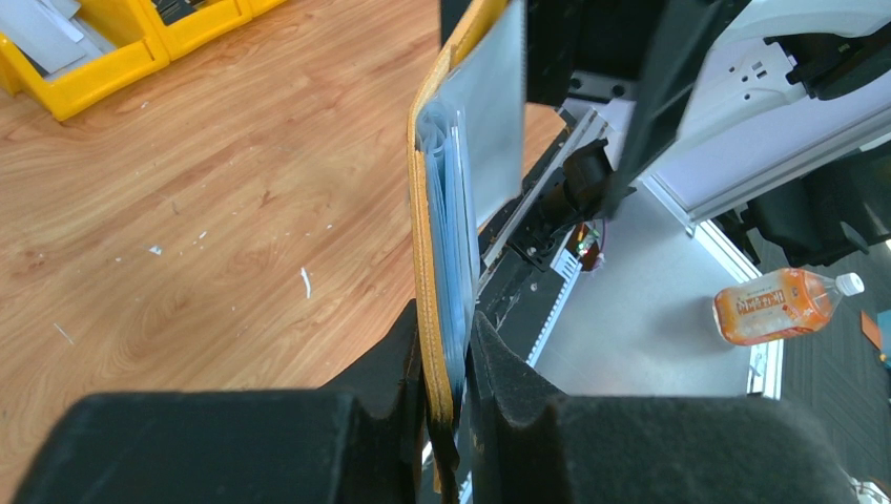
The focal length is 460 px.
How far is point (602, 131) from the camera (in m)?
0.86
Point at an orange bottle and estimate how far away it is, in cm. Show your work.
Pixel: (781, 305)
Edges: (781, 268), (797, 335)
Apparent span = √((797 − 781)² + (335 − 268)²) = 69 px
Physical span ≈ 10.5 cm
Distance from the camera = focal length × physical span ÷ apparent span = 460 × 10.5 ÷ 69 = 70.0 cm
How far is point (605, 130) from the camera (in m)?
0.87
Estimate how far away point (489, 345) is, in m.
0.11
